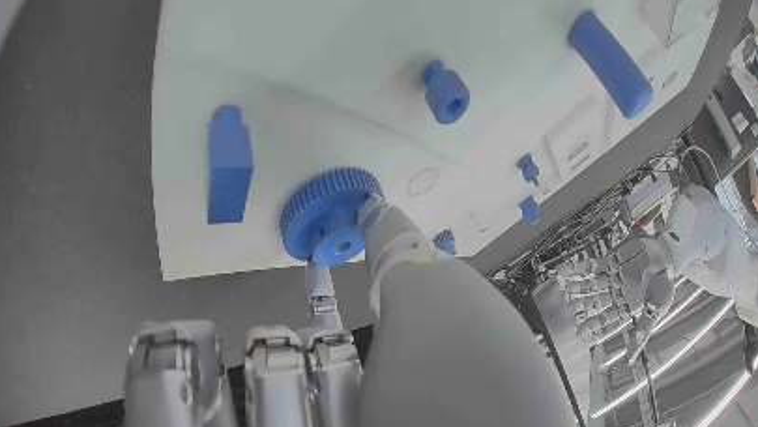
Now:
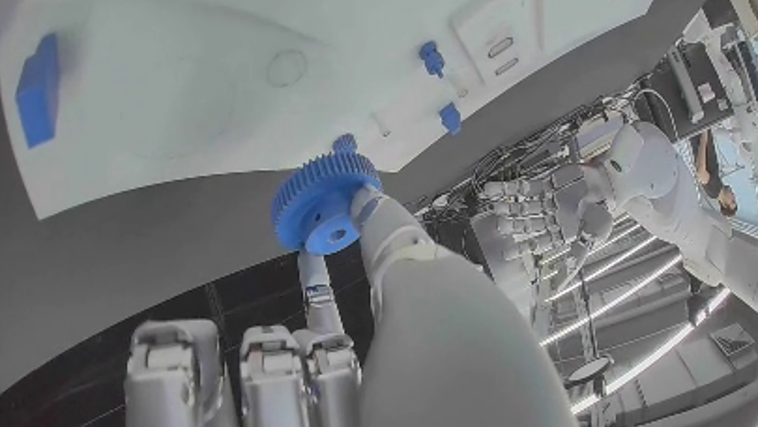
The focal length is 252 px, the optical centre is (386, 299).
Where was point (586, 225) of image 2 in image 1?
[651, 297]
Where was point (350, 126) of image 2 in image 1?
[452, 223]
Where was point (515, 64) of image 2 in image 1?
[586, 159]
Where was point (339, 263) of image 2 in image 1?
hidden
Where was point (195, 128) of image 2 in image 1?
hidden
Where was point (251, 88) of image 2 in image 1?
[392, 196]
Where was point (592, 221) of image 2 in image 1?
[656, 292]
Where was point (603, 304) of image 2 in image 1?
[661, 363]
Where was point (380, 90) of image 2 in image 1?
[482, 194]
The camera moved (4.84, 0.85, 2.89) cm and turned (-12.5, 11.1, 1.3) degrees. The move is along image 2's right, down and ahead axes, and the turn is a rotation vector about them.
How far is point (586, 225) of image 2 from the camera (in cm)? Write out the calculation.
Same point in image 1: (651, 297)
Lens distortion: too large to triangulate
Estimated depth ~ 25.9 cm
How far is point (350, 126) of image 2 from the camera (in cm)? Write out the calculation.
Same point in image 1: (452, 223)
Lens distortion: too large to triangulate
Estimated depth ~ 19.8 cm
